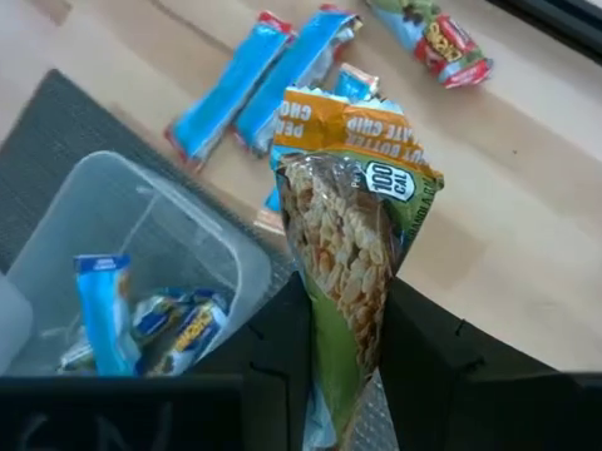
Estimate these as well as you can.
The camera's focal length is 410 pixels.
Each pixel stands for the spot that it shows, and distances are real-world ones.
What distance separates the spot at pixel (157, 18) from the spot at pixel (83, 100)? Round it.
10 cm

For my depth test, please say which of the spot at pixel (83, 100) and the spot at pixel (84, 209) is the farther object.
the spot at pixel (83, 100)

Report the depth value at the spot at pixel (144, 123). Round it.
35 cm

How far is the spot at pixel (13, 154) from the spot at pixel (159, 258)? Round it.
19 cm

how far away is the spot at pixel (159, 258) from the camera in this shot
Round it.
34 cm

Identify whichever of the spot at pixel (13, 154) and the spot at pixel (33, 295) lies farther from the camera.
the spot at pixel (13, 154)

Distance of the spot at pixel (157, 18) from the lens? Round it.
36 cm

